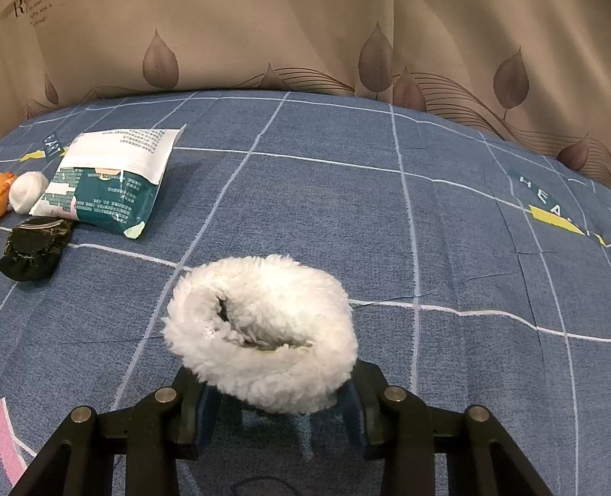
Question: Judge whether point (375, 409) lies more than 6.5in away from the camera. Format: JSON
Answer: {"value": false}

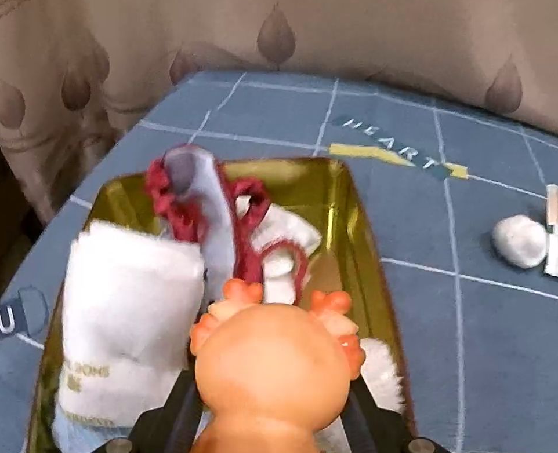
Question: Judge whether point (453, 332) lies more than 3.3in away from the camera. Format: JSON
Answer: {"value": true}

